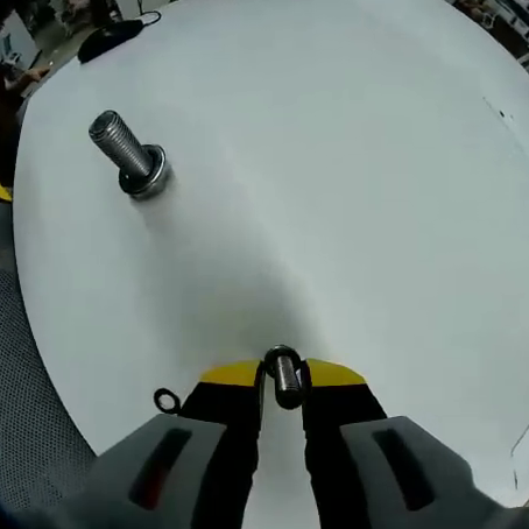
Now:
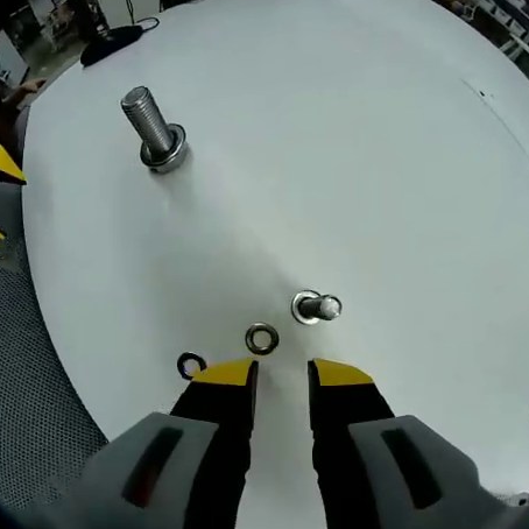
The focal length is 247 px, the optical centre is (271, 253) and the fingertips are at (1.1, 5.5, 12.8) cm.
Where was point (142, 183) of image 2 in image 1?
[124, 208]
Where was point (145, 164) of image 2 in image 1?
[124, 192]
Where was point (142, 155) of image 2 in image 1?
[121, 182]
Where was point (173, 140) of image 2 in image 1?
[152, 164]
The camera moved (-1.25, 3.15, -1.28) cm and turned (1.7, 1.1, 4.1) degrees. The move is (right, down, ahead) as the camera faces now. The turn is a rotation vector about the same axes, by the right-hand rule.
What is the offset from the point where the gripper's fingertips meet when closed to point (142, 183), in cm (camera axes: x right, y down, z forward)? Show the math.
Match in image 1: (124, 208)
Lens distortion: too large to triangulate
Estimated depth ≈ 16.4 cm
Right of the camera ≈ -9.8 cm
Down from the camera ≈ -5.3 cm
From the fingertips = (right, down, depth) - fingertips = (-9.8, -5.3, 16.4) - (1.1, 5.5, 12.8) = (-10.9, -10.8, 3.6) cm
Between the fingers? no
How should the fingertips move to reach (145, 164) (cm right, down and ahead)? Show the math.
Match in image 1: (124, 192)
Lens distortion: too large to triangulate
Estimated depth ≈ 15.1 cm
Right of the camera ≈ -9.0 cm
Down from the camera ≈ -6.3 cm
From the fingertips = (right, down, depth) - fingertips = (-9.0, -6.3, 15.1) - (1.1, 5.5, 12.8) = (-10.1, -11.8, 2.3) cm
Between the fingers? no
